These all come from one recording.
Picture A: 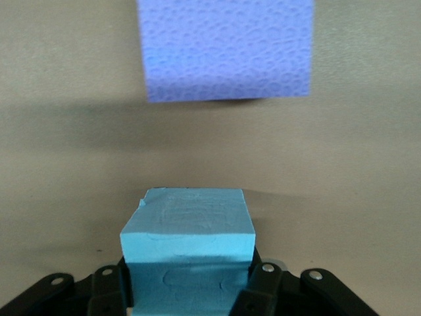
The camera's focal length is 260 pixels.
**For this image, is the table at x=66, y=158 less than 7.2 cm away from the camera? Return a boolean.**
false

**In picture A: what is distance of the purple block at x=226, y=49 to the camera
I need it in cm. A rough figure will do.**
9 cm

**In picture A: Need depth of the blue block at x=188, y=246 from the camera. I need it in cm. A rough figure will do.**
11 cm

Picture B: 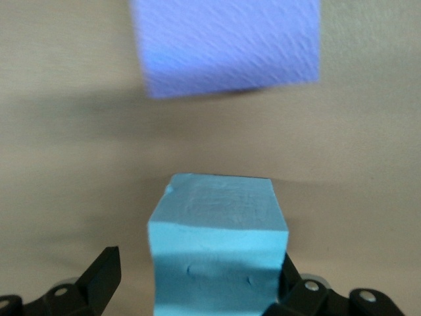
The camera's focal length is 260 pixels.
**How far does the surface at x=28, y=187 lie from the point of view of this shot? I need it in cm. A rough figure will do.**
17 cm

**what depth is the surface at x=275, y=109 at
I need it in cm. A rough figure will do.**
14 cm

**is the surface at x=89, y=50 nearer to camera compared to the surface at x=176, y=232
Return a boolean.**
false

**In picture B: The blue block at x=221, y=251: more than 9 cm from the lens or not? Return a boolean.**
true

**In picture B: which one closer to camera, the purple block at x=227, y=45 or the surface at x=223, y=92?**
the purple block at x=227, y=45

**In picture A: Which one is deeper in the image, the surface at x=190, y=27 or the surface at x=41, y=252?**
the surface at x=41, y=252

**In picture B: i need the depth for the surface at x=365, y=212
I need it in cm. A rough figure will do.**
16 cm

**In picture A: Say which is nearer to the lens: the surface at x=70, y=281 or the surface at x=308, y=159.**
the surface at x=70, y=281

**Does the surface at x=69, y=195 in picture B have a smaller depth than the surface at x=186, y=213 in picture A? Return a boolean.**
false

